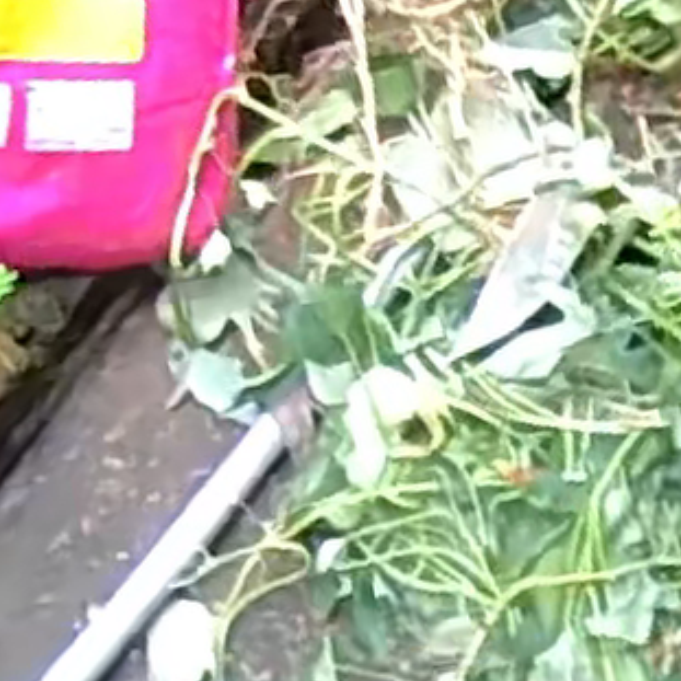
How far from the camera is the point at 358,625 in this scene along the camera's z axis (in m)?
0.958

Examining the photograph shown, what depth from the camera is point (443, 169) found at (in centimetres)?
102.6

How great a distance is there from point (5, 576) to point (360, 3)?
1.350 ft

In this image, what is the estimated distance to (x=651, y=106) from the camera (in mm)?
1079

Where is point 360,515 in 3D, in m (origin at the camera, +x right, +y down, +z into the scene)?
(0.012, 0.102, 0.954)

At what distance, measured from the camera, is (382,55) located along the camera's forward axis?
1.067m

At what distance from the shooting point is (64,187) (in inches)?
35.60

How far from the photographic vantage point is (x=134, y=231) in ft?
3.103

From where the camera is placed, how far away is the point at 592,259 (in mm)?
1005

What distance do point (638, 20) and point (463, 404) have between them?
296 mm

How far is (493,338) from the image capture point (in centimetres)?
95.7

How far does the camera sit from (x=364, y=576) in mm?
959

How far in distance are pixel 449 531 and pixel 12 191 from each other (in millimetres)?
323

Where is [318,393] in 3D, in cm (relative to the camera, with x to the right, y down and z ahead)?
(-1.3, 3.1, 97.4)

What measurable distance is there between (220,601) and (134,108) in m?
0.295

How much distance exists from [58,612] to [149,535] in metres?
0.070

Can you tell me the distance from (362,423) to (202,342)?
13.9 cm

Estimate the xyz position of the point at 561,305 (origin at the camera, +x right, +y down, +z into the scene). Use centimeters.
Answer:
(12.8, -2.0, 92.2)
